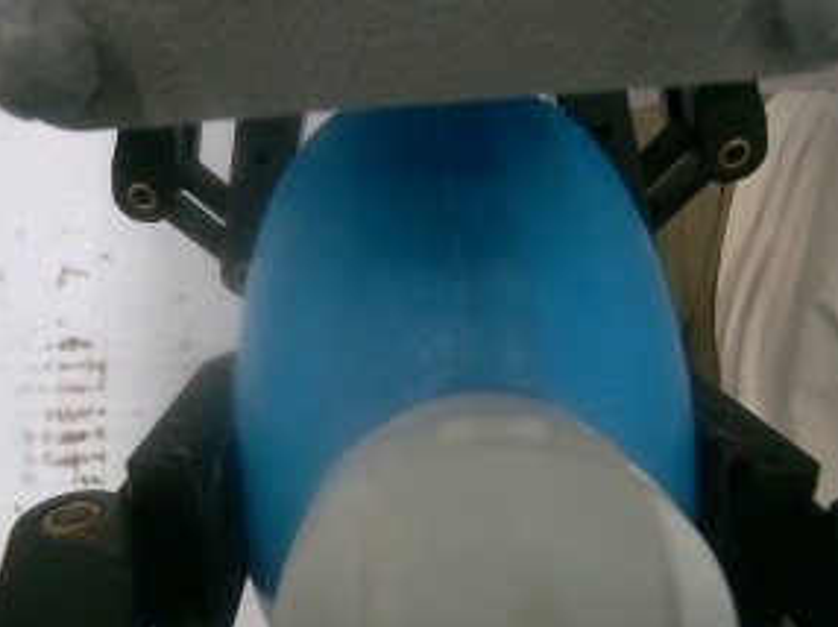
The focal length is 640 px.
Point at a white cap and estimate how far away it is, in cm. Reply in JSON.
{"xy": [505, 566], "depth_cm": 5.2}
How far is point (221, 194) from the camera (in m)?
0.124
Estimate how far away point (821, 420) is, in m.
0.364
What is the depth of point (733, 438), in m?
0.076
